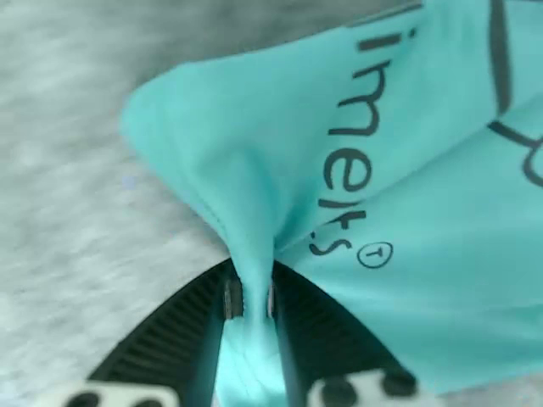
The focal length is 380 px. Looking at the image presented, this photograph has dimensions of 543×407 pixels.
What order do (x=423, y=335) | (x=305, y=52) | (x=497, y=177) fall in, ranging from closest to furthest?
(x=305, y=52), (x=497, y=177), (x=423, y=335)

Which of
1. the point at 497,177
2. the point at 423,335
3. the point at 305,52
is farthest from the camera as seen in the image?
the point at 423,335

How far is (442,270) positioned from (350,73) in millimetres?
76

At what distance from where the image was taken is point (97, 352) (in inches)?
5.81

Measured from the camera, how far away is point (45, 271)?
4.91 inches

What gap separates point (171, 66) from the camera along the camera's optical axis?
94mm

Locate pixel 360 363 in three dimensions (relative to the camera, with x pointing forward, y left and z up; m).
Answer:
(0.083, -0.019, -0.034)

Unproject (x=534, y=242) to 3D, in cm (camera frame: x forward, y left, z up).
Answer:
(12.1, -8.3, -1.2)

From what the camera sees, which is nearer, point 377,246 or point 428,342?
point 377,246

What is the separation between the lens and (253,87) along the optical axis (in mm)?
90

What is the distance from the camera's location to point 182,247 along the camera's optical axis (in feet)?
0.405

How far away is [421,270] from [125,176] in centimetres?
9.8

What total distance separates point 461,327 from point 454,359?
15mm

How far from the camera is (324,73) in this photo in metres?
0.090

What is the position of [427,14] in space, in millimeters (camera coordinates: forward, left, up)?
(86, -35, 42)

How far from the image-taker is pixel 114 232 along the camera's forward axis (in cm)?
11.9

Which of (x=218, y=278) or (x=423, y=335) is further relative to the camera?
(x=423, y=335)

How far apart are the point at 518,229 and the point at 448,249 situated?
0.069 feet

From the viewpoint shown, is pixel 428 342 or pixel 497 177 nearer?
pixel 497 177

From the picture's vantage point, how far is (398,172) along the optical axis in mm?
104

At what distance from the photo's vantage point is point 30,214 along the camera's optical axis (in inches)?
4.44

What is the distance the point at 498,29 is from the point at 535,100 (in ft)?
0.074
